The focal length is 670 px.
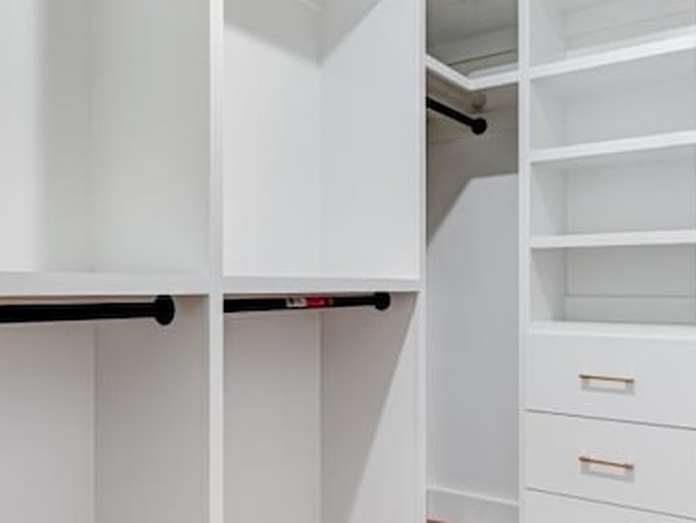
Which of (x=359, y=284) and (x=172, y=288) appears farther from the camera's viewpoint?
(x=359, y=284)

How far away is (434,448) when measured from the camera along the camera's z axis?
2.80 m

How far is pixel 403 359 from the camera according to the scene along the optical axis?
1978 mm

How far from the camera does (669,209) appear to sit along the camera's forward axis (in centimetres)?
227

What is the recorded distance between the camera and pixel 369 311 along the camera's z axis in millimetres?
2050

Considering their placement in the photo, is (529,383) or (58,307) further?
(529,383)

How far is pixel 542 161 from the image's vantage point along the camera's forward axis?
2.14m

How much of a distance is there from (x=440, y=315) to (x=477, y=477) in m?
0.69

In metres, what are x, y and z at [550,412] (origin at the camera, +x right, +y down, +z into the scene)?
(0.63, 0.47, 2.04)

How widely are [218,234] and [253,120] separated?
2.36ft

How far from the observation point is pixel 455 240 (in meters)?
2.80

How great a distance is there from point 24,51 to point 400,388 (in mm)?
1288

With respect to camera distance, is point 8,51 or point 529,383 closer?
point 8,51

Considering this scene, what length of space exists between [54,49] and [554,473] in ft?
5.81

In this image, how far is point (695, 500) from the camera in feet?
5.87

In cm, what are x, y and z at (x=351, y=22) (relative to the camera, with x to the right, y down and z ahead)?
(1, -73, 209)

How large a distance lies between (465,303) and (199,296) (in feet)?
5.51

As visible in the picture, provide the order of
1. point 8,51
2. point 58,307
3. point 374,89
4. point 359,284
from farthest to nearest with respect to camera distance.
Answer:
point 374,89
point 359,284
point 8,51
point 58,307

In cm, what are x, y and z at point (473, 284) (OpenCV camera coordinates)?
(52, 10, 274)

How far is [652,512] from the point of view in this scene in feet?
6.06

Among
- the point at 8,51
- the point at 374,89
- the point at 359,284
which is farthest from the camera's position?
the point at 374,89

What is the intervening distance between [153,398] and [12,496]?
346mm

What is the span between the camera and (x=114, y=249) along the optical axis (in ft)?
4.67
